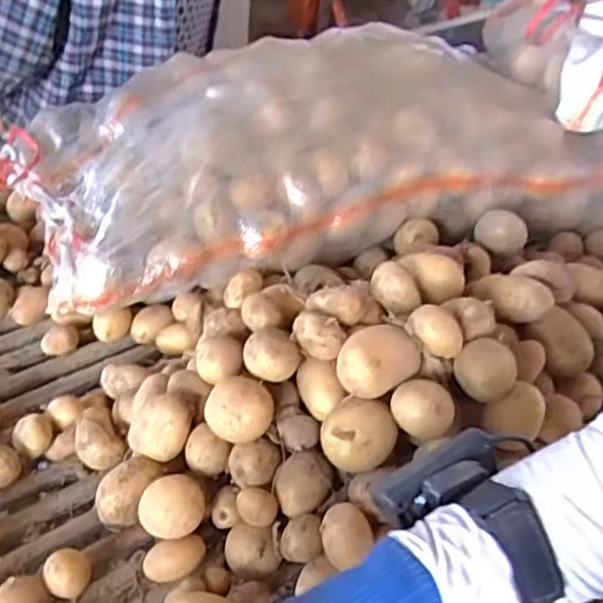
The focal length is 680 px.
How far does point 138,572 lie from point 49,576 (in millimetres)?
67

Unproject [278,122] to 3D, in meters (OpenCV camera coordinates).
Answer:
(-0.026, -0.170, 0.729)

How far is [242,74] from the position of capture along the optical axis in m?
0.775

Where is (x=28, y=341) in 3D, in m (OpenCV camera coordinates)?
(-0.282, 0.045, 0.684)

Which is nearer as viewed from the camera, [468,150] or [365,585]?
[365,585]

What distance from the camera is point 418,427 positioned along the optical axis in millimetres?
483

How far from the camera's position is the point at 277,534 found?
48.9cm

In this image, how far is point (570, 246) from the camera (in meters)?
0.826

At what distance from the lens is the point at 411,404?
1.591ft

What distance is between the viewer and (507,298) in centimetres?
60.3

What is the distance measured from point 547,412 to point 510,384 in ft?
0.193

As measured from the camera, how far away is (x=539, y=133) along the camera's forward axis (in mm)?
806

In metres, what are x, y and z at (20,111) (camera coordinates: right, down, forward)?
(-0.383, -0.246, 0.956)

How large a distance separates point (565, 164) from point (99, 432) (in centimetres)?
57.9

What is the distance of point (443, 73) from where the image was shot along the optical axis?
2.554 feet

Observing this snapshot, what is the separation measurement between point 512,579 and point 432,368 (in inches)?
8.90

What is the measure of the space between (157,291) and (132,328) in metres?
0.055

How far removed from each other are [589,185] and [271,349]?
0.491 metres

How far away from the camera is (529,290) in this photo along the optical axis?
602mm

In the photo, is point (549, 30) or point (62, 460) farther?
point (549, 30)

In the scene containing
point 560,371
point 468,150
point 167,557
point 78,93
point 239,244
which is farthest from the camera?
point 78,93

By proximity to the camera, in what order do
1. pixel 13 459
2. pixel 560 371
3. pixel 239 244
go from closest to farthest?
pixel 13 459
pixel 560 371
pixel 239 244
